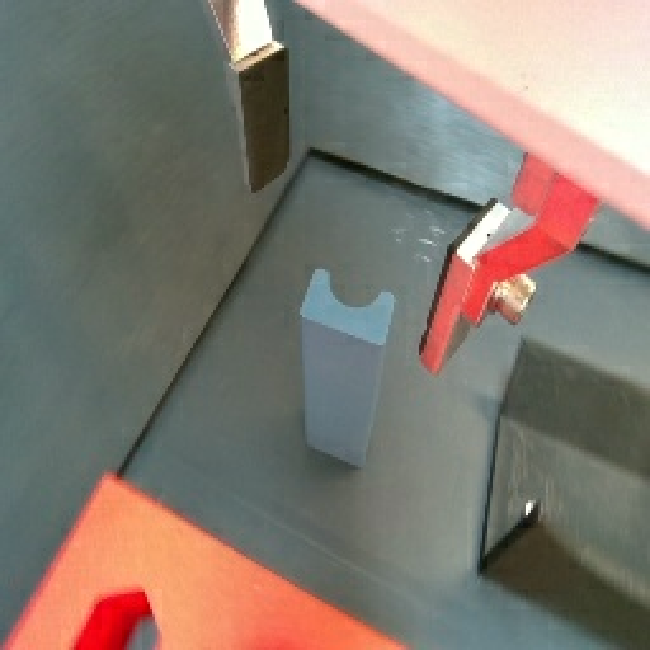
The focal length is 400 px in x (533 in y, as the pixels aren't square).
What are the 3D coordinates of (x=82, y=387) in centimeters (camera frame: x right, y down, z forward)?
(-13.6, 2.6, 22.8)

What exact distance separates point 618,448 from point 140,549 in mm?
269

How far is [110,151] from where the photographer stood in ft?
0.828

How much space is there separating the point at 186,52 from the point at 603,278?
0.356m

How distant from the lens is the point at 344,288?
31.4 centimetres

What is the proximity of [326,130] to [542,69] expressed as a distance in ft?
1.099

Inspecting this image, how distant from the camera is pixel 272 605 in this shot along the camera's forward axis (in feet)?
0.549

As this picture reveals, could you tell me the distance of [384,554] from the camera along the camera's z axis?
0.736ft

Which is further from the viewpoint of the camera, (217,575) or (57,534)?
(57,534)

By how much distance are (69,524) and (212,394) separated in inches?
3.79

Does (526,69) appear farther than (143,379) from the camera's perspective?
No

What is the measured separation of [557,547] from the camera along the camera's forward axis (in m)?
0.166

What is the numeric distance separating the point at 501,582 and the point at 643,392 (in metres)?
0.120

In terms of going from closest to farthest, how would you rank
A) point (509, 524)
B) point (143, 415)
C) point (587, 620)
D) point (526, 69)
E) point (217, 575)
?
1. point (526, 69)
2. point (217, 575)
3. point (587, 620)
4. point (509, 524)
5. point (143, 415)

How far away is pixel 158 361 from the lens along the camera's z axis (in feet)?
0.856

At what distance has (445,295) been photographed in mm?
118

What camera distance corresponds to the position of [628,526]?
224 millimetres

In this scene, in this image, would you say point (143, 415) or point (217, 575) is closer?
point (217, 575)

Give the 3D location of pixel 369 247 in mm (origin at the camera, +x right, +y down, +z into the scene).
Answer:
(44, -51, 335)

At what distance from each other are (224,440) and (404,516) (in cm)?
11.7

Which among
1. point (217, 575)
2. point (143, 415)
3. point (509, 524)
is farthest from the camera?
point (143, 415)

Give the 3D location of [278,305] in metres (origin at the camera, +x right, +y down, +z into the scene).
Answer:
(-0.030, -0.012, 0.306)

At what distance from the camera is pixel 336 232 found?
1.125ft
